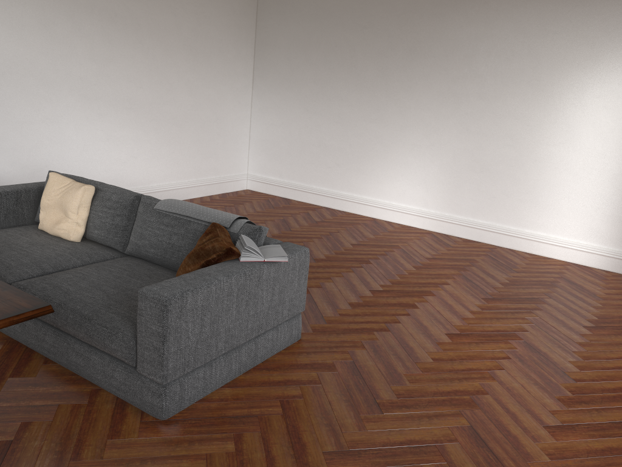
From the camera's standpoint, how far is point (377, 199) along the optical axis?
727 centimetres

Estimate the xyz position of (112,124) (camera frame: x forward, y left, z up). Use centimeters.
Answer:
(614, 227, 138)

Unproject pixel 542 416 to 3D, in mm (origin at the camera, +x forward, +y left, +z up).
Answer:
(2999, -1290, -951)

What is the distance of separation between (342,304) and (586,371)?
176 centimetres

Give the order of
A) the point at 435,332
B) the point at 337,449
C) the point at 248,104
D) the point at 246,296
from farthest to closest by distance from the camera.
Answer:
the point at 248,104 → the point at 435,332 → the point at 246,296 → the point at 337,449

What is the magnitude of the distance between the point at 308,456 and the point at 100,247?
7.56 feet

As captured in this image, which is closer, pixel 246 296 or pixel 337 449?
pixel 337 449

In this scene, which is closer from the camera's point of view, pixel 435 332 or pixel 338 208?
pixel 435 332

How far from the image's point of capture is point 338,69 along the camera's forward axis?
7.22m

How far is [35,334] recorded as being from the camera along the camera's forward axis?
3.13 m

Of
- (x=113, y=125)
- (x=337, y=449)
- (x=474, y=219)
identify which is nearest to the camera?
(x=337, y=449)

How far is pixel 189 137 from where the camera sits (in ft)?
23.6

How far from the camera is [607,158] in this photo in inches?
225

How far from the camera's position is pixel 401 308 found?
4313mm

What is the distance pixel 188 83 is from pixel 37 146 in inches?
86.9

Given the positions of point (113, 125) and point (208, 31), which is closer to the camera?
point (113, 125)

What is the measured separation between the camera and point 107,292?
3.10 metres

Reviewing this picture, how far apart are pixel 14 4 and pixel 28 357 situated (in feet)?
11.8

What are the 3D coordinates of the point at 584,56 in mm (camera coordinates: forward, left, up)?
(5654, -2873, 1983)

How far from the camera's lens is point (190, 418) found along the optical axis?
2.68m

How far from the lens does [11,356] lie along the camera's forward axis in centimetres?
308

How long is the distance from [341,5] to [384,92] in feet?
4.21

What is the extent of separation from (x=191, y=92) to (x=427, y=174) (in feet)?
10.6
